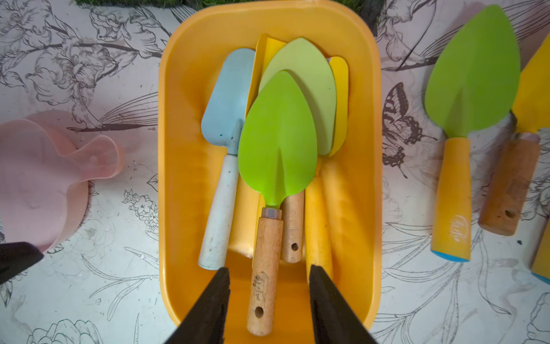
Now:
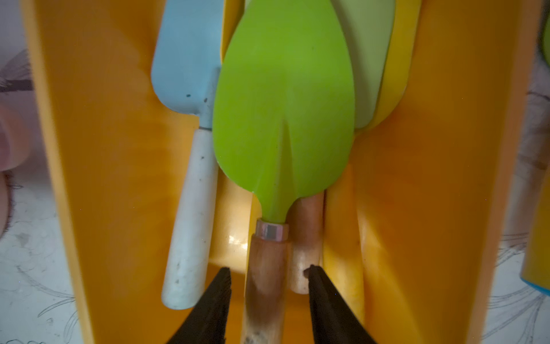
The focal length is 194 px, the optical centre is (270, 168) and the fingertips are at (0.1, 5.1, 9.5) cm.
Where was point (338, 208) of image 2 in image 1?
[312, 203]
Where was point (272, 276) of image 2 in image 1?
[271, 238]
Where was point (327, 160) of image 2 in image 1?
[301, 171]
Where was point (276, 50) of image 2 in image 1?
[273, 114]
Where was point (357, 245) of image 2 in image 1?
[325, 228]
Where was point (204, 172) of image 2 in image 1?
[230, 180]
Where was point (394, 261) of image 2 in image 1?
[350, 241]
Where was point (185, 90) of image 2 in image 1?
[219, 132]
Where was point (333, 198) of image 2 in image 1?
[310, 198]
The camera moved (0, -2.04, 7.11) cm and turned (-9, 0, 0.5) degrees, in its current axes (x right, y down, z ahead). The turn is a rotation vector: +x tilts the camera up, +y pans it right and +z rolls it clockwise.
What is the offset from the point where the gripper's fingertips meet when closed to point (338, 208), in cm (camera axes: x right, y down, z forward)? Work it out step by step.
In image 1: (312, 203)
Lens distortion: small
Without the rotation = (312, 203) rotated by (9, 0, -0.5) degrees = (312, 172)
Disparity in y = 172 - 208 = -36 px
Pixels from centre = 172 - 168 = 4 px
Depth = (focal length × move down - pixels from centre × move ahead) / disparity = (194 × (-2.04) - 4 × 7.11) / (-36) = (-395.76 - 28.44) / (-36) = -424.2 / (-36) = 11.8 cm
Right of the camera = (x - centre x) × depth / focal length = (338 - 270) × 11.8 / 194 = 4.1 cm
Down from the camera = (y - centre y) × depth / focal length = (208 - 168) × 11.8 / 194 = 2.4 cm
Offset = (right, down, depth) - fingertips = (4.1, 2.4, 11.8) - (0.1, 5.1, 9.5) = (4.0, -2.7, 2.3) cm
Between the fingers? no
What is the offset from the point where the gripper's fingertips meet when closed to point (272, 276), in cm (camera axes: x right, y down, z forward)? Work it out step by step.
In image 1: (271, 238)
Lens distortion: small
Without the rotation = (271, 238) rotated by (9, 0, -0.5) degrees = (271, 205)
Disparity in y = 205 - 276 = -71 px
Pixels from centre = 205 - 168 = 37 px
Depth = (focal length × move down - pixels from centre × move ahead) / disparity = (194 × (-2.04) - 37 × 7.11) / (-71) = (-395.76 - 263.07) / (-71) = -658.83 / (-71) = 9.3 cm
Right of the camera ≈ 0.1 cm
Down from the camera ≈ 4.8 cm
Offset = (right, down, depth) - fingertips = (0.1, 4.8, 9.3) - (0.1, 5.1, 9.5) = (0.0, -0.3, -0.2) cm
Between the fingers? yes
